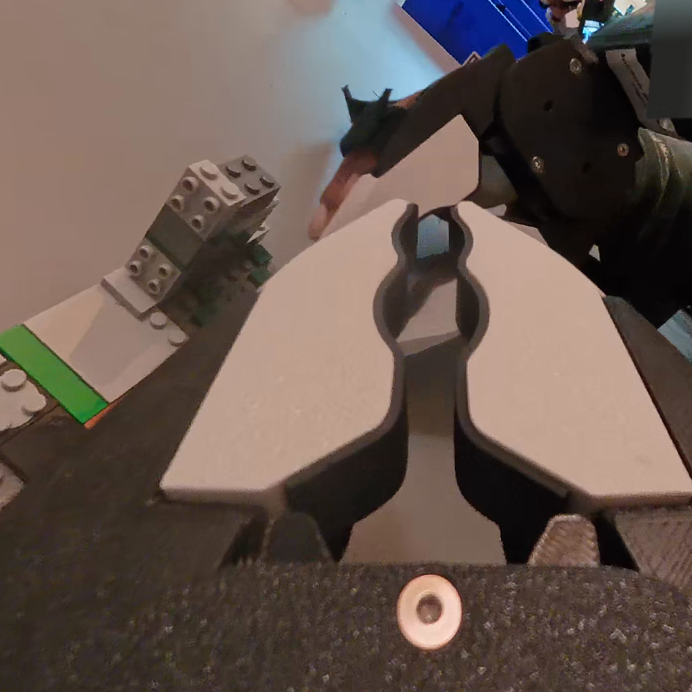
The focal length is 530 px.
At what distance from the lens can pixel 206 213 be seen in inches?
6.19

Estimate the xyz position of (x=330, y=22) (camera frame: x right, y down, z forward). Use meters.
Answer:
(-0.012, -0.265, 0.400)

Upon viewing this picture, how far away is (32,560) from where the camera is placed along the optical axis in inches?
2.66

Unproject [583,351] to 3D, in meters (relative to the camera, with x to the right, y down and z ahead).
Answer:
(0.038, 0.000, 0.080)

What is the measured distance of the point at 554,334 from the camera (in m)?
0.08

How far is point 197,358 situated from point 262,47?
0.996ft

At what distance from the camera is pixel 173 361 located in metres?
0.09

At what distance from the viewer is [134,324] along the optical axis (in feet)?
0.60

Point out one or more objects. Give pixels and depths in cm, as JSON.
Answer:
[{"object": "tower", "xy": [209, 214], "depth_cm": 15.7}]

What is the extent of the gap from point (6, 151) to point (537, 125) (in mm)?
185

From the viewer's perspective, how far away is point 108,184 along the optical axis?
208 millimetres

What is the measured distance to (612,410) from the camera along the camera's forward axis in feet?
0.23

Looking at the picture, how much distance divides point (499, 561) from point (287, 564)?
0.629 ft

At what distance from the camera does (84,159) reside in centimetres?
20.8
